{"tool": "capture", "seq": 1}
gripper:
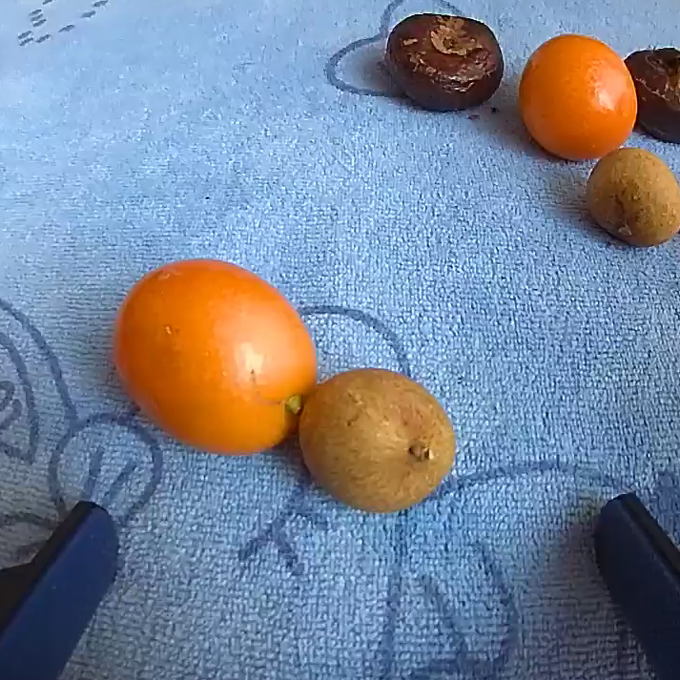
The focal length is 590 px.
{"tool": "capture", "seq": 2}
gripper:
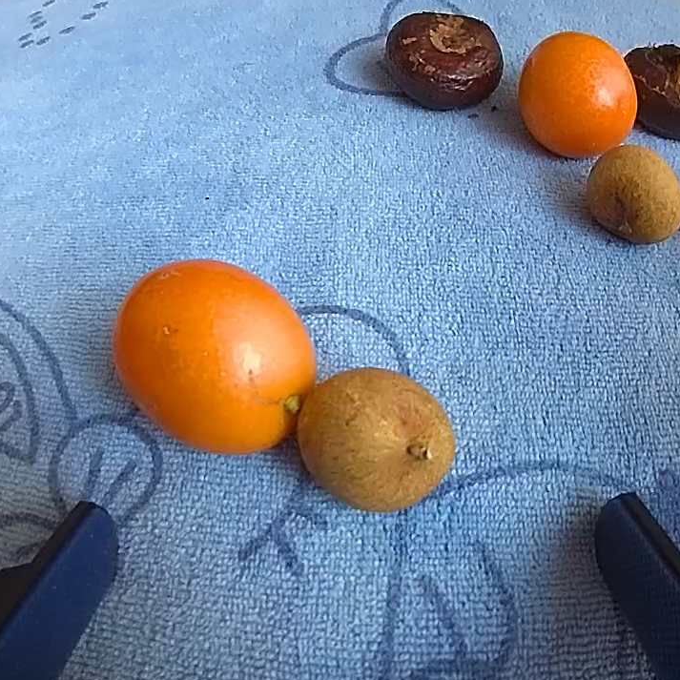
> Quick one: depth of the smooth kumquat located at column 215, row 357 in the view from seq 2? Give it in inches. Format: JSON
{"estimate_in": 3.9}
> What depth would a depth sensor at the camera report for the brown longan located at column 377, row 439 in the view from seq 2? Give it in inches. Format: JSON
{"estimate_in": 3.8}
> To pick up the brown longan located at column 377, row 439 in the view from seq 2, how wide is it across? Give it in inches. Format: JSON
{"estimate_in": 1.1}
